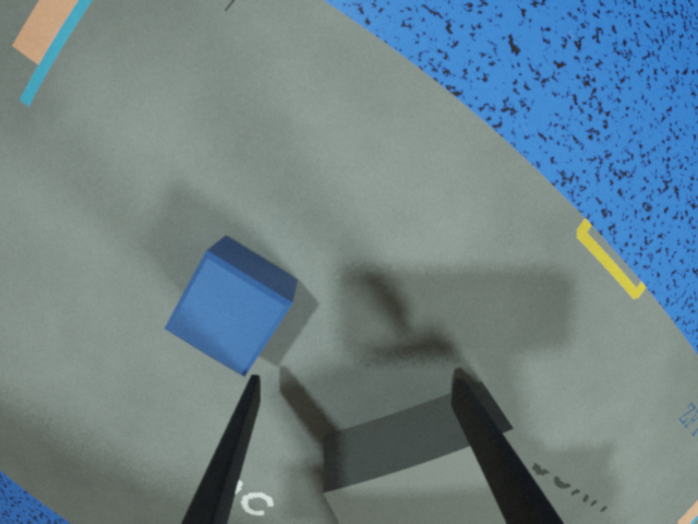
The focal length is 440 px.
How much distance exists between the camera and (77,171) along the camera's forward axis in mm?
117

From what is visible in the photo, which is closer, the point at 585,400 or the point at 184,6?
the point at 184,6

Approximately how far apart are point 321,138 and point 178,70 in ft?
0.153

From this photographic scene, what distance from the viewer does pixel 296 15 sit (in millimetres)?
112

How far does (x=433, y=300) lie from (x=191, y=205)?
0.077 meters

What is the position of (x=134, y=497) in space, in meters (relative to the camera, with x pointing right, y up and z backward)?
(-0.084, -0.095, -0.145)

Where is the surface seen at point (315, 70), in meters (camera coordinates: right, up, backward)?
(-0.009, 0.053, -0.116)

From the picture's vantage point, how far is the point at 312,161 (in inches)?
4.78

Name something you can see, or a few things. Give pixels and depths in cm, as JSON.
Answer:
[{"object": "block", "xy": [232, 305], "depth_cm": 10.4}]

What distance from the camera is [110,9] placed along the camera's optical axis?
4.19 inches

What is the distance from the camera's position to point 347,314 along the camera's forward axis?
5.20 inches

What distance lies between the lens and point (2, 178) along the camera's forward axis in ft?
0.378

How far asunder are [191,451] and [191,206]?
0.086 m

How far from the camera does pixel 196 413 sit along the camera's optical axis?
0.137 metres

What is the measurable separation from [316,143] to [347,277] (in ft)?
0.130

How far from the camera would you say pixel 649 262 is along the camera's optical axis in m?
0.136
